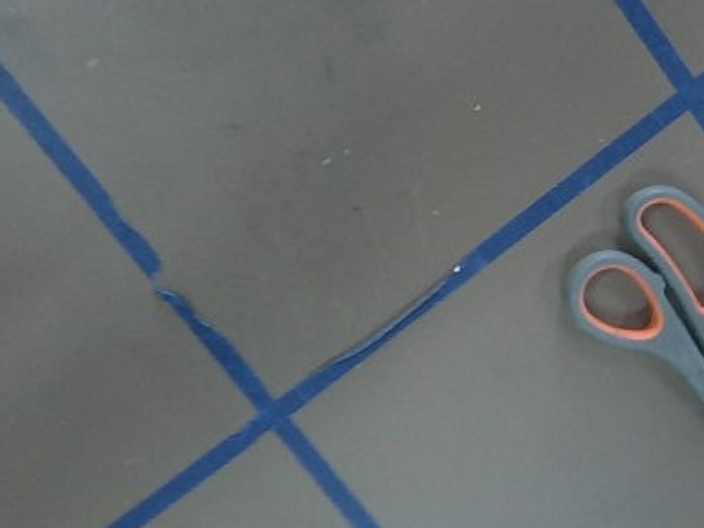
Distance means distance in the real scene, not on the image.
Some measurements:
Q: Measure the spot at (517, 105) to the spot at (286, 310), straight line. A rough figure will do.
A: Best guess: 14 cm.
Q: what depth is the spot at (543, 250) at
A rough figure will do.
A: The camera is 39 cm from the spot at (543, 250).
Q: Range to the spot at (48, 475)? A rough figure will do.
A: Depth: 40 cm.
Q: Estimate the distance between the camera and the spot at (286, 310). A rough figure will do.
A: Roughly 39 cm.
